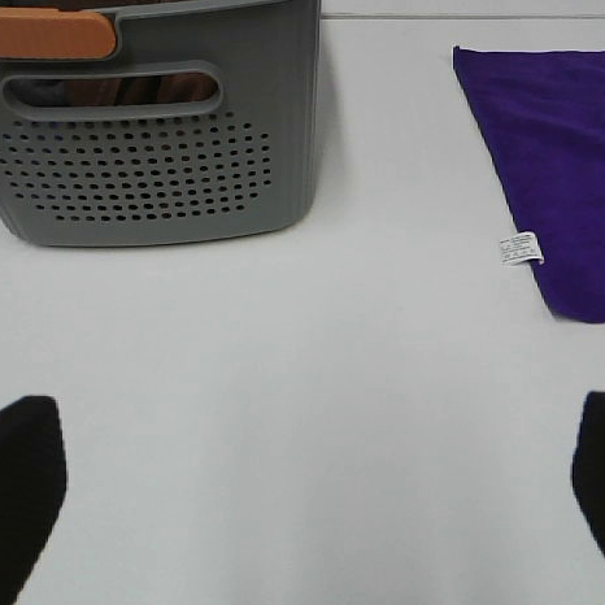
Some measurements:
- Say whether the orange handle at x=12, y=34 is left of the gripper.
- Yes.
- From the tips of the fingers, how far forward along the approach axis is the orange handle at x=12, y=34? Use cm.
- 24.0 centimeters.
